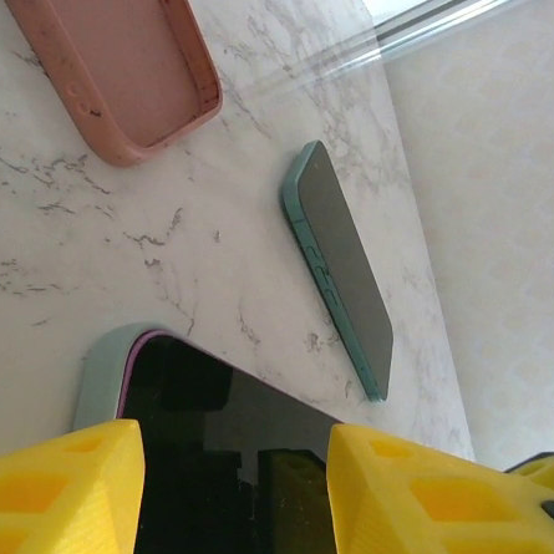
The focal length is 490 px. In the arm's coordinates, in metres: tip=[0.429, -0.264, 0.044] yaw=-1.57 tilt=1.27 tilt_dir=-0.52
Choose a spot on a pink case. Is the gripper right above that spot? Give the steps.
Pink case: pixel (128, 67)
Spot straight below the gripper: (161, 455)
Offset right in the image ≈ -0.018 m
Offset up in the image ≈ 0.110 m
Image right, in the arm's axes = (cos(yaw), sin(yaw)) = (cos(-1.57), sin(-1.57)) = (0.001, -1.000)
Image up, in the arm's axes = (-sin(yaw), cos(yaw)) = (1.000, 0.001)
Move = offset right × image right + offset up × image up = -0.018 × (0.001, -1.000) + 0.110 × (1.000, 0.001) = (0.110, 0.018) m
Goal = tip + move = (0.429, -0.264) + (0.110, 0.018) = (0.539, -0.246) m
Distance to move = √(0.110² + 0.018²) = 0.111 m
Lined up (within 0.02 m)? 0.111 ≥ 0.02, so no
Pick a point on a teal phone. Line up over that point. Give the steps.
Teal phone: pixel (314, 202)
Spot straight below the gripper: (161, 455)
Offset right in the image ≈ 0.101 m
Offset up in the image ≈ 0.135 m
Image right, in the arm's axes = (cos(yaw), sin(yaw)) = (cos(-1.57), sin(-1.57)) = (0.001, -1.000)
Image up, in the arm's axes = (-sin(yaw), cos(yaw)) = (1.000, 0.001)
Move = offset right × image right + offset up × image up = 0.101 × (0.001, -1.000) + 0.135 × (1.000, 0.001) = (0.135, -0.101) m
Goal = tip + move = (0.429, -0.264) + (0.135, -0.101) = (0.564, -0.365) m
Distance to move = √(0.135² + (-0.101)²) = 0.169 m
Lined up before the move (within 0.02 m)? 0.169 ≥ 0.02, so no
